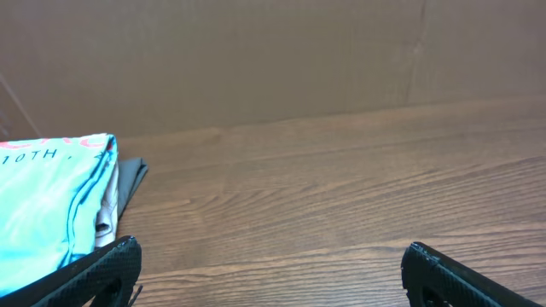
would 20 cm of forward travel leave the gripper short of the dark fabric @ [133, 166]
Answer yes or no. yes
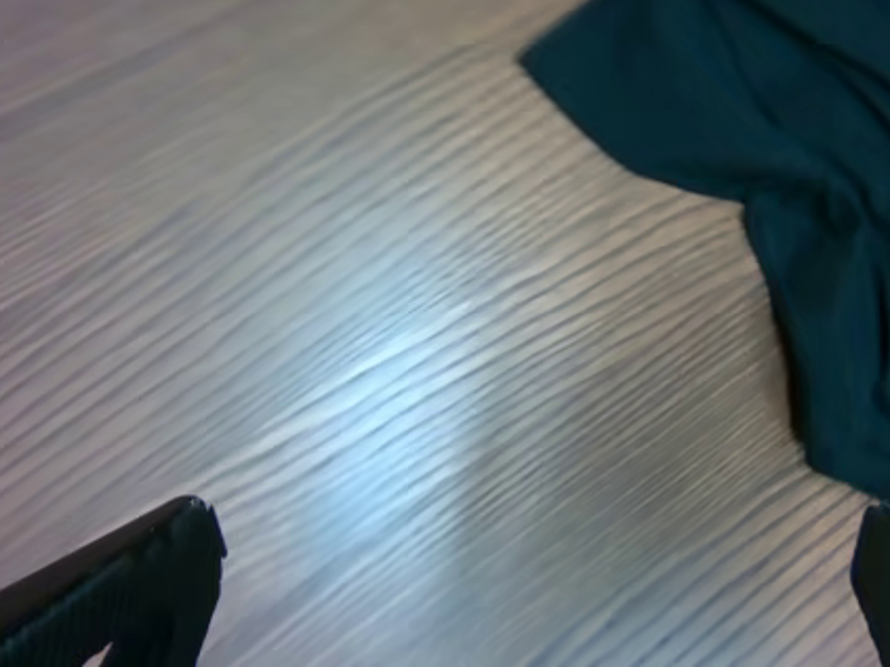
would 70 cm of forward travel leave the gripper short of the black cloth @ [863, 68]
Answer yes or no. no
